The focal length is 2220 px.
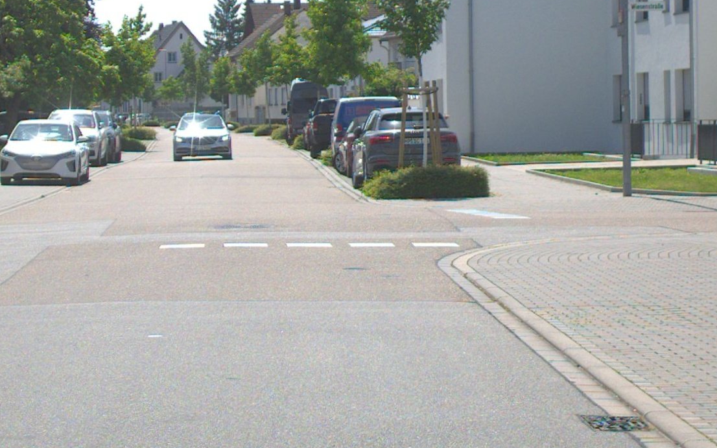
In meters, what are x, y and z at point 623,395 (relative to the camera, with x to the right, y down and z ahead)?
(1.45, 0.93, 12.25)

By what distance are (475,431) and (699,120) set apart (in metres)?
48.7

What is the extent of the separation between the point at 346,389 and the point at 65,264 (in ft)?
33.8

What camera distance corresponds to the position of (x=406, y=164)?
3848cm

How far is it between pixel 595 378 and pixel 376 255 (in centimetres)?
986

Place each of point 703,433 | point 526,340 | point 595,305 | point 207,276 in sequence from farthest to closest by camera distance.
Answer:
point 207,276 → point 595,305 → point 526,340 → point 703,433

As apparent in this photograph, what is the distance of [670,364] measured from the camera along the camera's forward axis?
1338 centimetres

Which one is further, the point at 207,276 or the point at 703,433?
the point at 207,276

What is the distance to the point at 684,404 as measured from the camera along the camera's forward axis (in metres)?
11.6

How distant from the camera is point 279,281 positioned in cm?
1954

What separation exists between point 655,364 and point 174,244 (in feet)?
38.6

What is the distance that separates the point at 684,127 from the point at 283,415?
5044 centimetres

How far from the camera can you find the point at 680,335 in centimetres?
1489

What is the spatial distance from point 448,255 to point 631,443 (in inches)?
486

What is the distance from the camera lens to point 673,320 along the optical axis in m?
16.0

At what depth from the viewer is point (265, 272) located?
67.8 feet

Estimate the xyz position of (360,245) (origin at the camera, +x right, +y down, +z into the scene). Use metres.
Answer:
(0.03, 0.23, 24.11)

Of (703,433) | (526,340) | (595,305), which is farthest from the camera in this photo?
(595,305)

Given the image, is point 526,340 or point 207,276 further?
point 207,276

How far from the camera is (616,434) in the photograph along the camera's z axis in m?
10.9

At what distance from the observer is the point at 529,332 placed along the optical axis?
51.0 ft

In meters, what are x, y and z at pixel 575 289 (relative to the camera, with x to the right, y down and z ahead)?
(1.81, 0.54, 18.61)

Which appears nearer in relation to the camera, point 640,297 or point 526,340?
point 526,340
